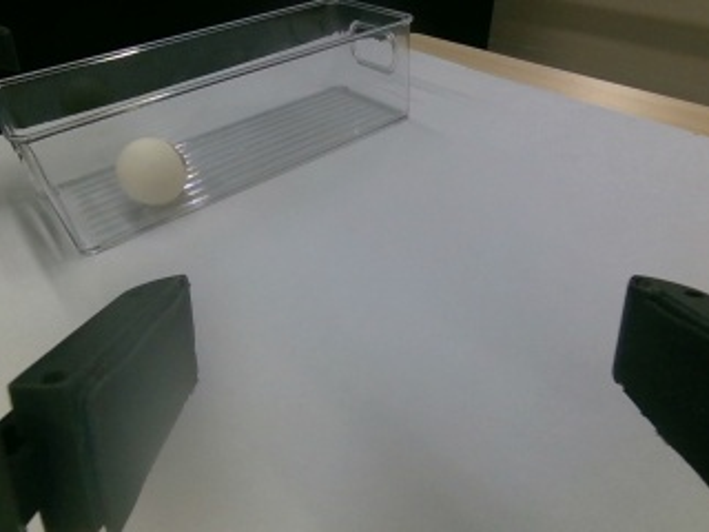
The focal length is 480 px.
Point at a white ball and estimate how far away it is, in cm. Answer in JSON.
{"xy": [151, 162], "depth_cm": 26.9}
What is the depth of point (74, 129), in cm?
23.1
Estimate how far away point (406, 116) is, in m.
0.37
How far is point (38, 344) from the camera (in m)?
0.22
